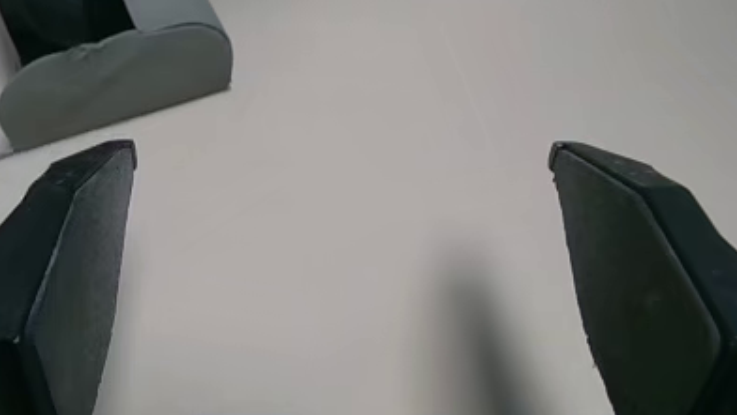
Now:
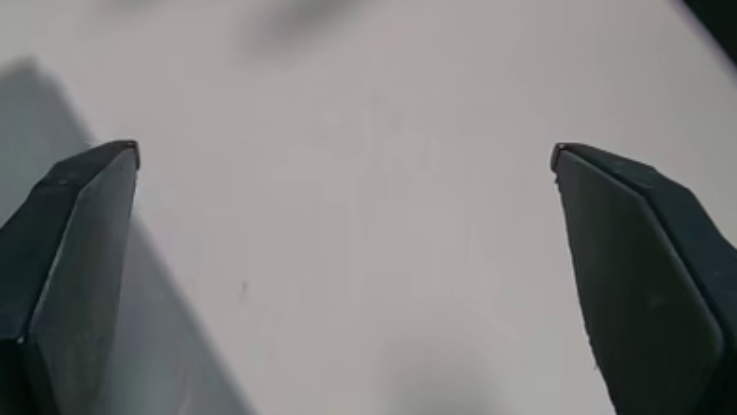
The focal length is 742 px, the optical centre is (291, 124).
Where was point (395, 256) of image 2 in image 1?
out of view
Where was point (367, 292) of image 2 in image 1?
out of view
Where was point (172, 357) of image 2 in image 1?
out of view
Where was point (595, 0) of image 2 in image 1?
out of view
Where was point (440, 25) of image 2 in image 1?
out of view
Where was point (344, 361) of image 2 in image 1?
[312, 24]
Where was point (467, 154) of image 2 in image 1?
out of view
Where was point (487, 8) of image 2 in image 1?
out of view
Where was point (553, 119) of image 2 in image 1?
out of view
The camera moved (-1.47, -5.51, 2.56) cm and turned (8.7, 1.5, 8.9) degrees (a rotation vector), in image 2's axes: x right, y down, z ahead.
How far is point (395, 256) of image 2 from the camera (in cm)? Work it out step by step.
Match in image 1: out of view, so can't triangulate
Estimated depth ≈ 20.6 cm
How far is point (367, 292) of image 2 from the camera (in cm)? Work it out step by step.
Match in image 1: out of view, so can't triangulate
Estimated depth ≈ 19.8 cm
